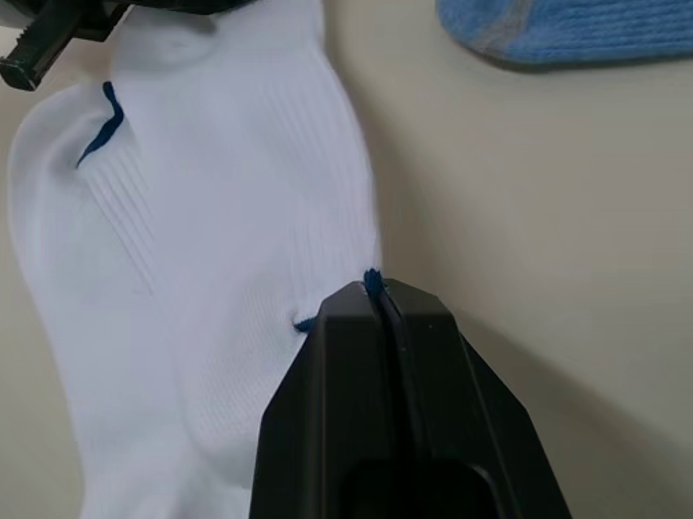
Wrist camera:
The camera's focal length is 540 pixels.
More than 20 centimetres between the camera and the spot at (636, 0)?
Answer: no
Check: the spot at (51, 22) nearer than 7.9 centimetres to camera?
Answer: no
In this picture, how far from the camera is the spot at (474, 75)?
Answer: ~16.6 centimetres
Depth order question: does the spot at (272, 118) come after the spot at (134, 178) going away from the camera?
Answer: no
